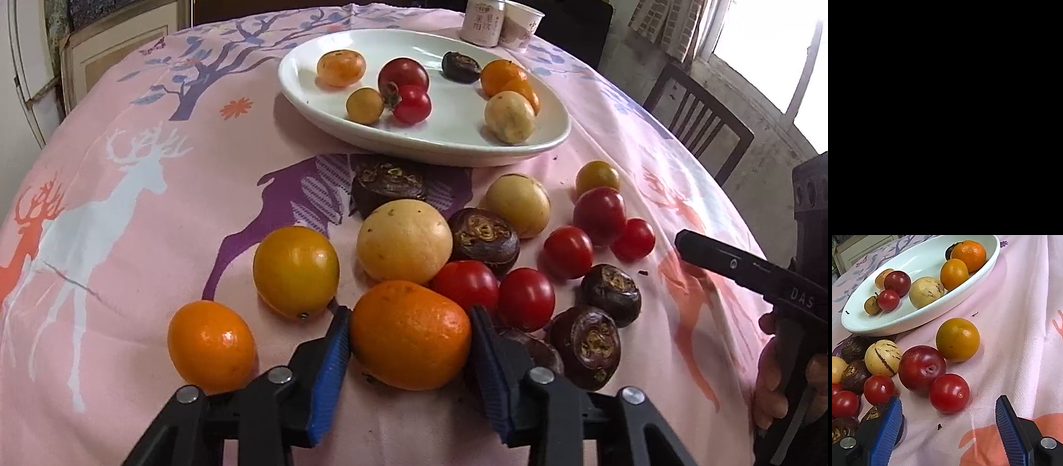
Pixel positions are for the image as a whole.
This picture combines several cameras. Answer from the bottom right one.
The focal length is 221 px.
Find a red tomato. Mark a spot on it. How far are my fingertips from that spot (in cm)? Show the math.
Where the fingertips would meet: pixel (951, 405), depth ≈ 12.9 cm
Red tomato: pixel (949, 392), depth ≈ 14.8 cm
Forward = object depth - fingertip depth = 14.8 - 12.9 = 1.9 cm
Right of the fingertips ≈ -0.1 cm
Down from the fingertips ≈ -0.4 cm
Distance = √(forward² + right² + down²) = √(1.9² + (-0.1)² + (-0.4)²) = 1.9 cm
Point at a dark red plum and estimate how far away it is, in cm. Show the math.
Location: (923, 368)
Opposite edges: (904, 386), (936, 349)
Size in the image = √((936 - 904)² + (386 - 349)²) = 49 px
Physical size ≈ 3.9 cm
Distance from the camera = focal length · physical size / size in the image = 221 · 3.9 / 49 = 17.6 cm
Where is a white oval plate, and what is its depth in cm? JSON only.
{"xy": [984, 269], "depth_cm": 22.2}
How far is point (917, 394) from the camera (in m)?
0.191
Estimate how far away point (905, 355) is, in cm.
17.7
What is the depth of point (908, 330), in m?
0.259
